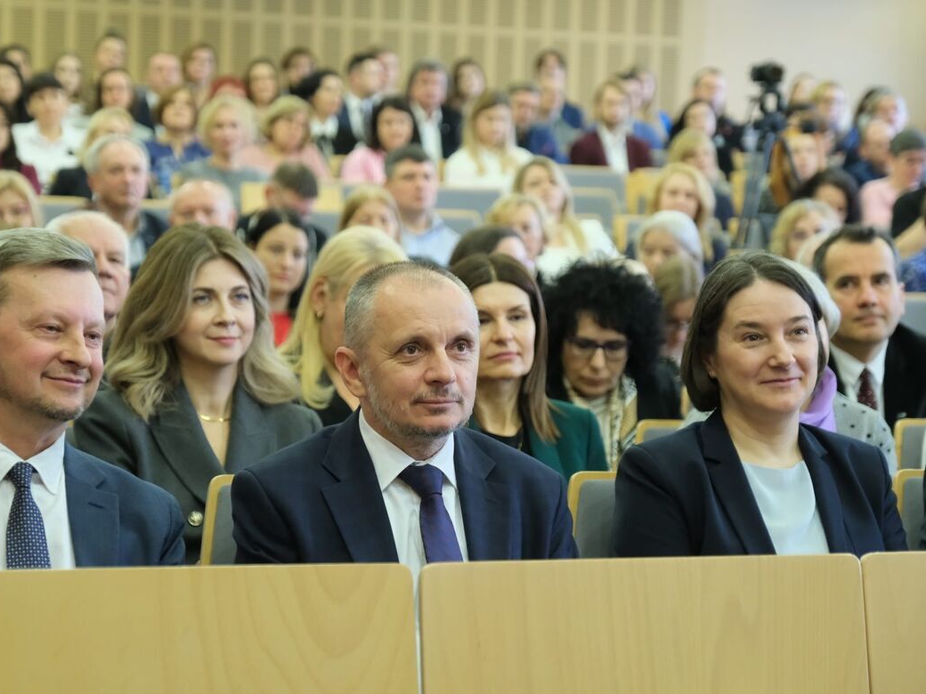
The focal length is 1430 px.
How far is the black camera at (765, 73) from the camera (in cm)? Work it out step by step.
Endpoints: (749, 73), (784, 73)
Real size ≈ 18.5 cm
Apparent size = 784 - 749 = 35 px
Distance from the camera = focal length * real size / apparent size = 1430 * 18.5 / 35 = 755.9 cm
